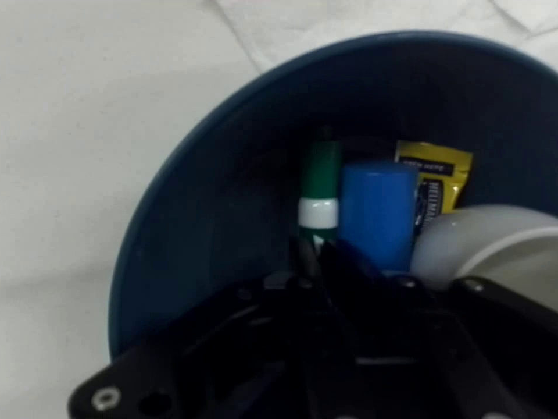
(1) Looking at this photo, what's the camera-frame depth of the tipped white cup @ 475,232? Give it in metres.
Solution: 0.150
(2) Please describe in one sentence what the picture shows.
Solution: The picture shows a dark blue round container on a white surface, holding a green and white cylindrical item, a blue cylinder, a yellow packet and a white cup-like object, with a black gripper in the foreground.
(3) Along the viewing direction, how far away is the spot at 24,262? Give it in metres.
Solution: 0.171
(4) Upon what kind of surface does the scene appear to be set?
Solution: The scene is set on a plain white surface.
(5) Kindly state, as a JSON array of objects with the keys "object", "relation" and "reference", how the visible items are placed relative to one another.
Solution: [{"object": "green and white cylindrical item", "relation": "next to", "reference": "blue cylinder"}, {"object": "blue cylinder", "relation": "in", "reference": "dark blue round container"}, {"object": "yellow packet", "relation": "in", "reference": "dark blue round container"}, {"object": "white cup-like object", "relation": "in", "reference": "dark blue round container"}]
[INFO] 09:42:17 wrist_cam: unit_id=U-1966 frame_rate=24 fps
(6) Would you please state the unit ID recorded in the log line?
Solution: The unit ID recorded in the log line is U-1966.
